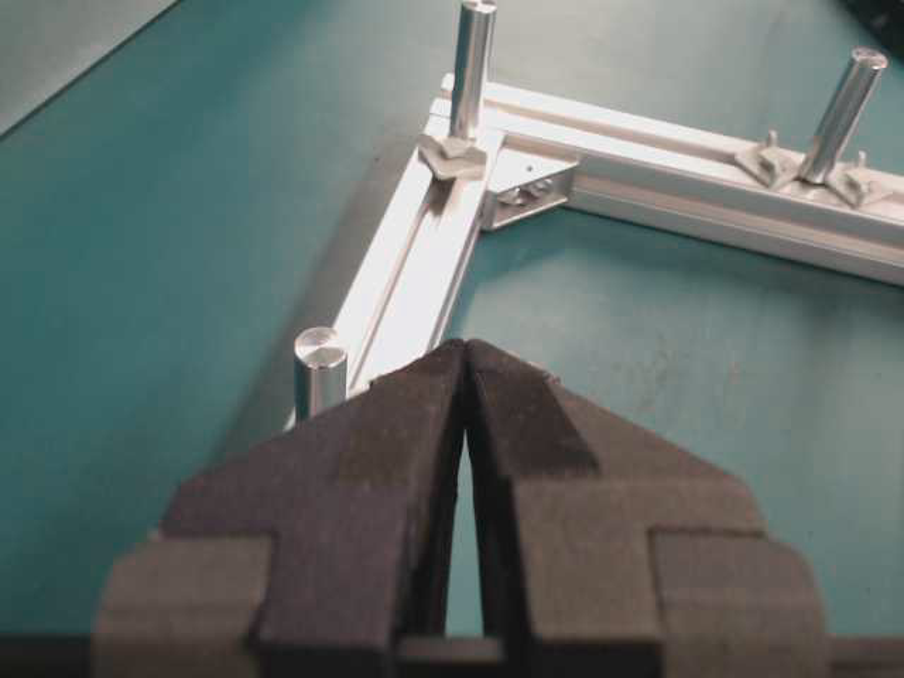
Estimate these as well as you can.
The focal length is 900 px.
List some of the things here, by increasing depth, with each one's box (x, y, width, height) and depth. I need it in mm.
- silver metal cylinder: [294, 328, 53, 93], 194 mm
- aluminum extrusion bar: [333, 130, 170, 266], 298 mm
- silver metal cylinder: [451, 0, 46, 140], 308 mm
- silver metal cylinder: [798, 47, 90, 137], 324 mm
- metal corner bracket: [333, 0, 571, 396], 341 mm
- aluminum extrusion bar: [484, 83, 420, 202], 347 mm

